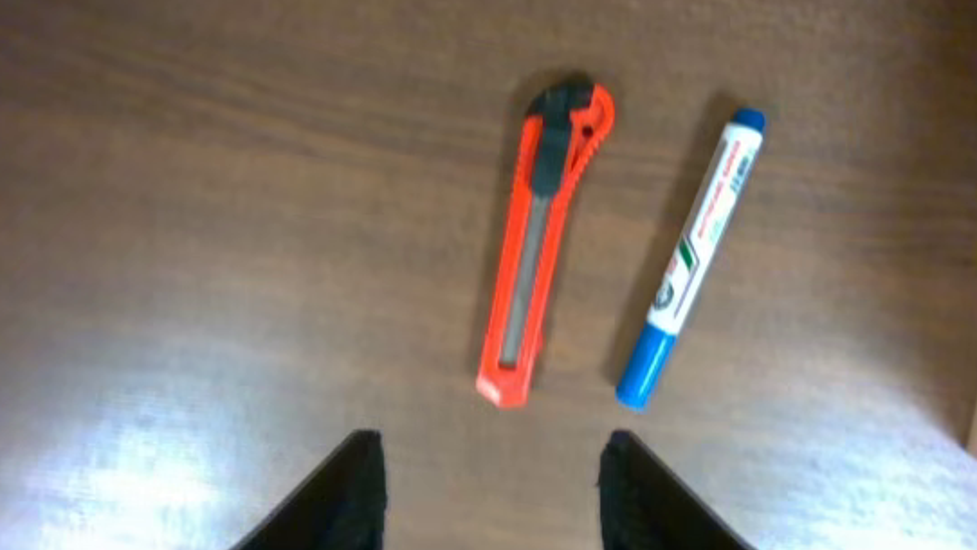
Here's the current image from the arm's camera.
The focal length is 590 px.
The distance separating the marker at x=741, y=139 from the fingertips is 19.6 centimeters.
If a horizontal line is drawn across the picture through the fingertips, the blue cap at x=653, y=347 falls above it.
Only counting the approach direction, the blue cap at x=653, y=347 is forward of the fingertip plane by 14.2 centimeters.
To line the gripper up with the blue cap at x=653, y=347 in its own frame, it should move 6.8 centimeters right and 7.9 centimeters down.
